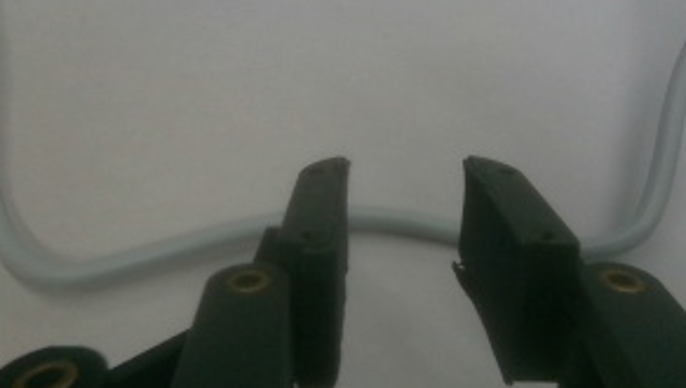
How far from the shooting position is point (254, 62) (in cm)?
19.3

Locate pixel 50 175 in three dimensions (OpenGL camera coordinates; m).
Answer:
(-0.099, 0.007, -0.175)

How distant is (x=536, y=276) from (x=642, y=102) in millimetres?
146

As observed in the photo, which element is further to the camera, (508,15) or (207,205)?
(508,15)

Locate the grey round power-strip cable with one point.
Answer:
(170, 245)

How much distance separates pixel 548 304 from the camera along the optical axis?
0.236 ft

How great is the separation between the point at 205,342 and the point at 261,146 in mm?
123

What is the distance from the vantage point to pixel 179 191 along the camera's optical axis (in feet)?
0.562

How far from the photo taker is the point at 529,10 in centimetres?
20.2

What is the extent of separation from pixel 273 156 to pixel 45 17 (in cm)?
11.7

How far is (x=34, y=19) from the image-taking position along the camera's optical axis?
206 millimetres

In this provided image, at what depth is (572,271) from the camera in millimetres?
71

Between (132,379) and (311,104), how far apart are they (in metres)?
0.134

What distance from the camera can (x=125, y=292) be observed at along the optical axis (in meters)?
0.157

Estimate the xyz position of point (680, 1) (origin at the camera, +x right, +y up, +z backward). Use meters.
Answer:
(0.141, 0.080, -0.202)

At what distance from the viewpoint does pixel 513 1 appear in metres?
0.204

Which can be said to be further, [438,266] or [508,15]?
[508,15]
